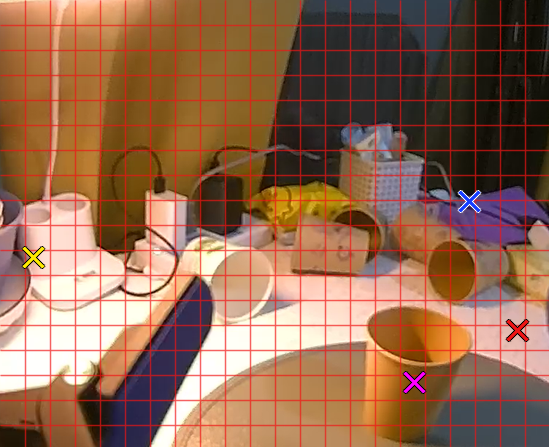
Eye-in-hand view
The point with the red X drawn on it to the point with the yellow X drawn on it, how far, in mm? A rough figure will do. ~496 mm
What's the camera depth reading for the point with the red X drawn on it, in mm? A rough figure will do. ~411 mm
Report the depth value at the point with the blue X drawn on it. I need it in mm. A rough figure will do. ~698 mm
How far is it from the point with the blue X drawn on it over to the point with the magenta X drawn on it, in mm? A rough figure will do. ~528 mm
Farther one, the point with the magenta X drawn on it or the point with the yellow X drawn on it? The point with the yellow X drawn on it
